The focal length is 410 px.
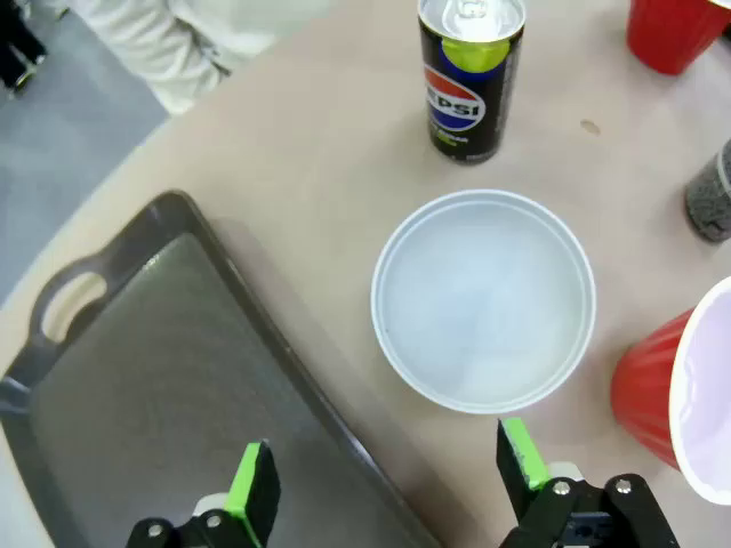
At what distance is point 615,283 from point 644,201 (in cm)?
6.6

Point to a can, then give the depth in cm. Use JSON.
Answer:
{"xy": [471, 79], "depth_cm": 17.8}

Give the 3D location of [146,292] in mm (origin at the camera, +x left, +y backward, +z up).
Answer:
(161, -277, -9)

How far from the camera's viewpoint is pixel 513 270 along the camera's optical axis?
0.232 meters

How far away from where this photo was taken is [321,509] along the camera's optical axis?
22.3 centimetres

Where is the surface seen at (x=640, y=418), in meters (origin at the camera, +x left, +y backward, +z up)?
(-0.129, -0.156, -0.064)

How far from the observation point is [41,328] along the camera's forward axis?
0.883 ft

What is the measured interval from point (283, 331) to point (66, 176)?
1.902 metres

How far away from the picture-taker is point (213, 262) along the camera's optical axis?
271 mm

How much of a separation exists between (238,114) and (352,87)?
0.093m

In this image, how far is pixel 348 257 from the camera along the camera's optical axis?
0.261 metres

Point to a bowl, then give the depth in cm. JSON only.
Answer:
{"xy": [483, 300], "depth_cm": 23.8}

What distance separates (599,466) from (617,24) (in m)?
0.357

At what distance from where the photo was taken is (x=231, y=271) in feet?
0.807

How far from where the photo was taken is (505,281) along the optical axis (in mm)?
236

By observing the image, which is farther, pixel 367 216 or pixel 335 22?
pixel 335 22

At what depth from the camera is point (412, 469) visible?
22.5cm

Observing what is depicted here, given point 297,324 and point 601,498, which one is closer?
point 601,498

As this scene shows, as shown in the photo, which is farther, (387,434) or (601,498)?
(387,434)
